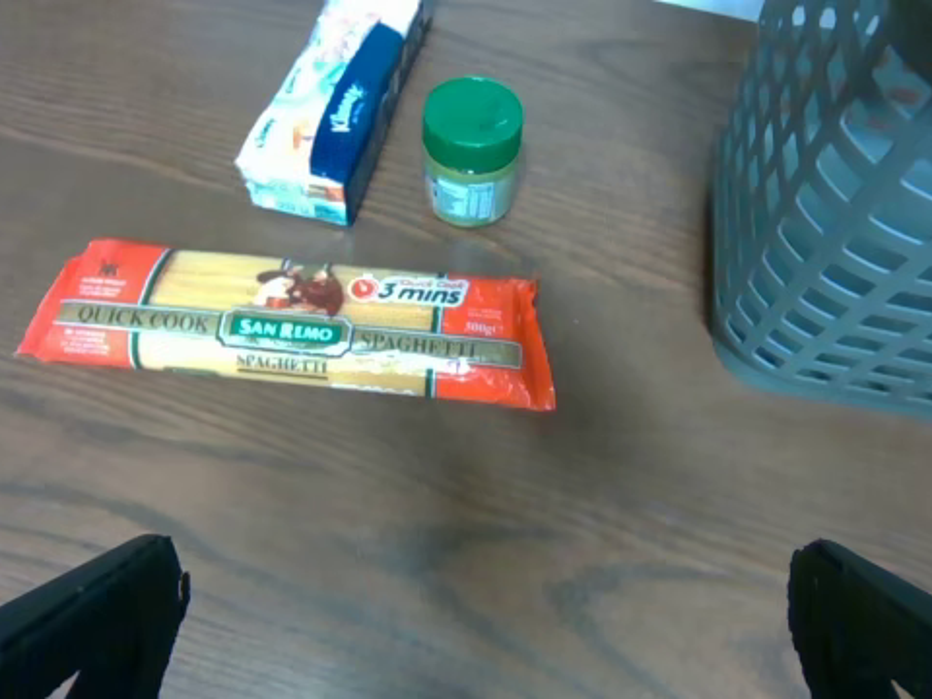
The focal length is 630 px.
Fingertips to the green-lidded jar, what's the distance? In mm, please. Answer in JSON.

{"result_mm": 362}

